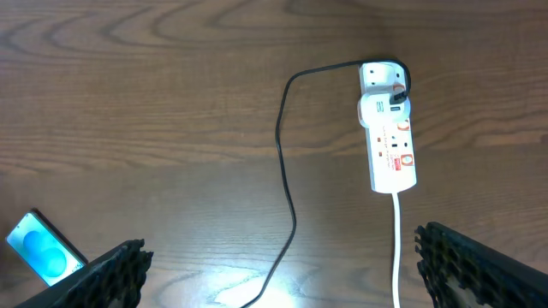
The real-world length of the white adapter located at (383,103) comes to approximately 20.4 cm.
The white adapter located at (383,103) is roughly 6.9 cm across.
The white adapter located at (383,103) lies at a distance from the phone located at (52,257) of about 59.4 cm.
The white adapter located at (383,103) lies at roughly 39.5 cm from the camera.
